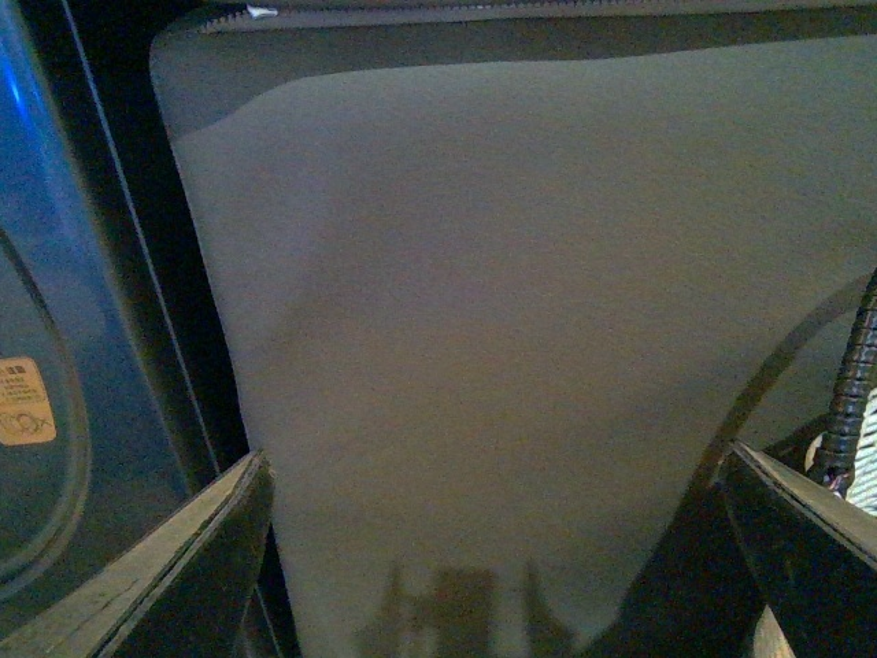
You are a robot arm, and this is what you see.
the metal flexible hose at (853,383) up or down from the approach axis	Down.
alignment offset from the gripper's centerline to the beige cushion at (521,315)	Right by 0.03 m and down by 0.06 m.
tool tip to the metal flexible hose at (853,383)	0.16 m.
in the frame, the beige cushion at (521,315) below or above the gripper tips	Above.
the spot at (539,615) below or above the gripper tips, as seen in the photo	Below.
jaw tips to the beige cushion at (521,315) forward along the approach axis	0.17 m.
